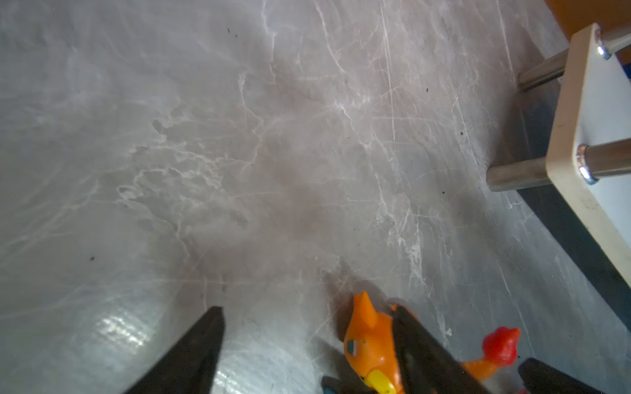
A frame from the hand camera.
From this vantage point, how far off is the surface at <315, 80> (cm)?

Depth: 16.6 cm.

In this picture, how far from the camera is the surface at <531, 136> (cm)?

Maybe 28.0 cm.

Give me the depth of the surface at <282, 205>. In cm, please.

Depth: 14.4 cm.

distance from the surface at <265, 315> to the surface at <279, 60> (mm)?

158 mm

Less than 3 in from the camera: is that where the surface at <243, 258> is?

no

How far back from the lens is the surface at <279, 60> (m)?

That's 0.157 m.

